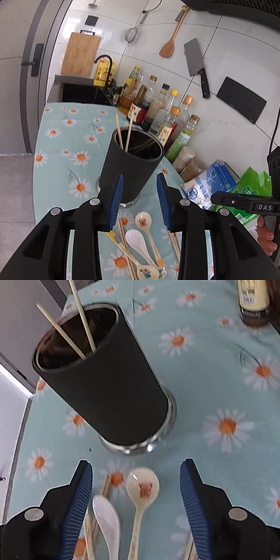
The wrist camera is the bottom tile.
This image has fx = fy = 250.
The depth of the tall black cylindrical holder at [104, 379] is 23.1 centimetres.
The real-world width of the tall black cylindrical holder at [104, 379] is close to 9.6 centimetres.
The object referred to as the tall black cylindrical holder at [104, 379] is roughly 19.1 centimetres long.
